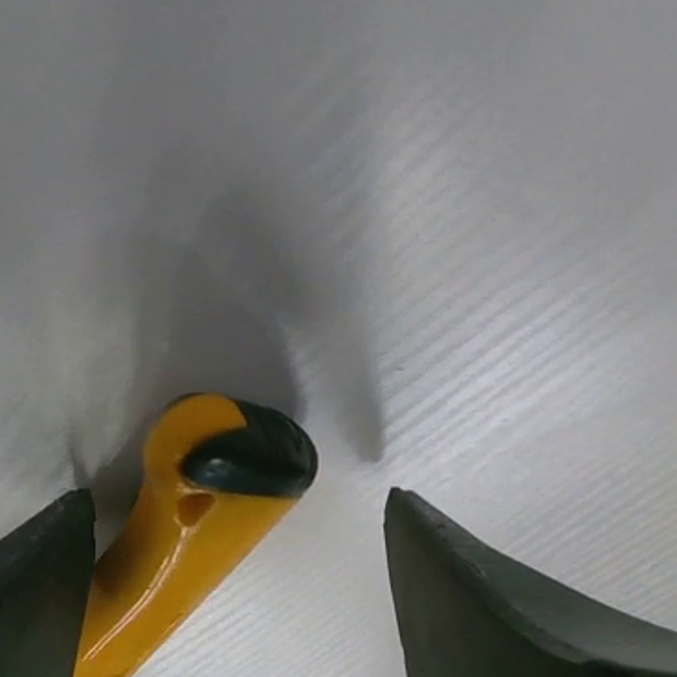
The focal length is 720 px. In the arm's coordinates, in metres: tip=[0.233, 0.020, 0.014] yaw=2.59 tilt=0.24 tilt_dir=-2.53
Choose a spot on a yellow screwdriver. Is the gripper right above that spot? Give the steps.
Yellow screwdriver: pixel (232, 465)
Going straight down, the gripper lands at: (239, 505)
Offset right in the picture ≈ -0.002 m
Offset up in the picture ≈ 0.026 m
Picture right, in the arm's axes = (cos(yaw), sin(yaw)) = (cos(2.59), sin(2.59)) = (-0.852, 0.524)
Picture up, in the arm's axes = (-sin(yaw), cos(yaw)) = (-0.524, -0.852)
Move = offset right × picture right + offset up × picture up = -0.002 × (-0.852, 0.524) + 0.026 × (-0.524, -0.852) = (-0.012, -0.023) m
New position = tip + move = (0.233, 0.020) + (-0.012, -0.023) = (0.221, -0.003) m
Distance to move = √((-0.012)² + (-0.023)²) = 0.026 m
Lined up (within 0.02 m)? 0.026 ≥ 0.02, so no
